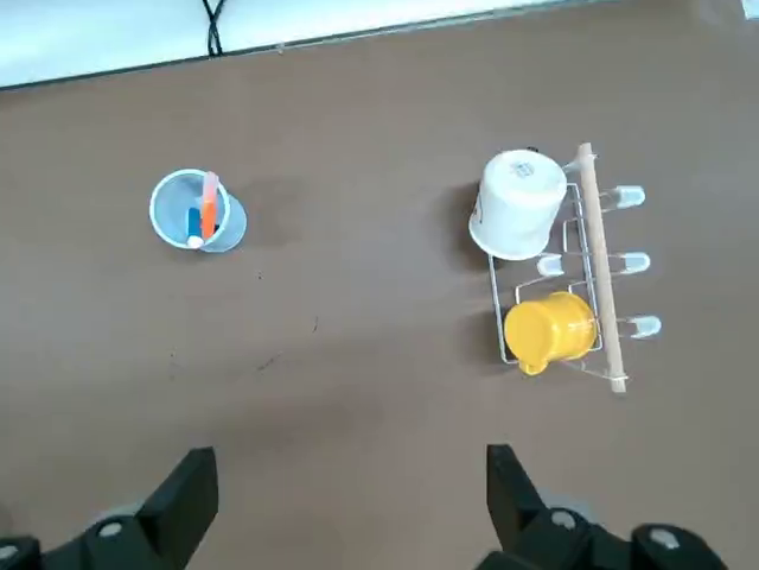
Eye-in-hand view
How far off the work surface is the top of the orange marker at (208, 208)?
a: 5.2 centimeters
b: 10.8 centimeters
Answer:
b
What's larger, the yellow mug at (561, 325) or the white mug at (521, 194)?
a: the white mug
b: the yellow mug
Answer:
a
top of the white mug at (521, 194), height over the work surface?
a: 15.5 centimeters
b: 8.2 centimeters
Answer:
a
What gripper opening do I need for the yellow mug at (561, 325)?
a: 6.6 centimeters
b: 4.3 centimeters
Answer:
a
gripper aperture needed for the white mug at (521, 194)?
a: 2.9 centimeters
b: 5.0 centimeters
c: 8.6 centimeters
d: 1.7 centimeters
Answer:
c
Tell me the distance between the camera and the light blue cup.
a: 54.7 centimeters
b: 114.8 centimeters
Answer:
a
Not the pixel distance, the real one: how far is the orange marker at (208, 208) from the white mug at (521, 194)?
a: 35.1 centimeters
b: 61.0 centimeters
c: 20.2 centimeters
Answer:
a
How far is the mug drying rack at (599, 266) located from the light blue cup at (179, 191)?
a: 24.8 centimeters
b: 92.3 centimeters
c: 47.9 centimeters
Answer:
c
